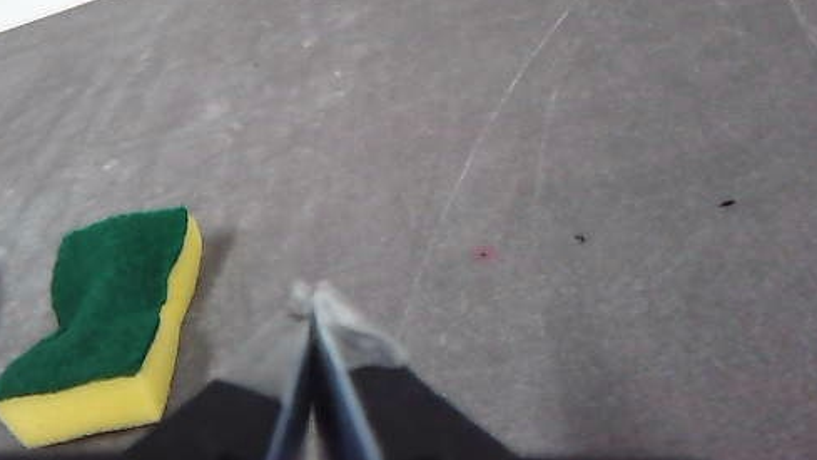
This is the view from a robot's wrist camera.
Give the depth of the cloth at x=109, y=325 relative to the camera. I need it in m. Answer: 0.291 m.
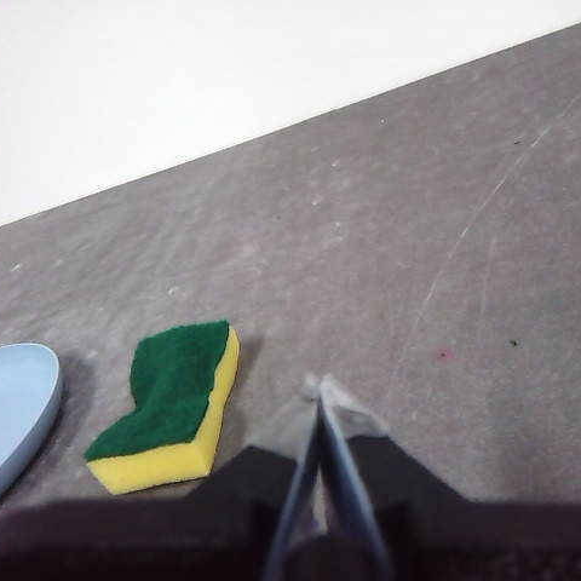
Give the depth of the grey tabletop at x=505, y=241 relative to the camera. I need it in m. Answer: 0.360 m.
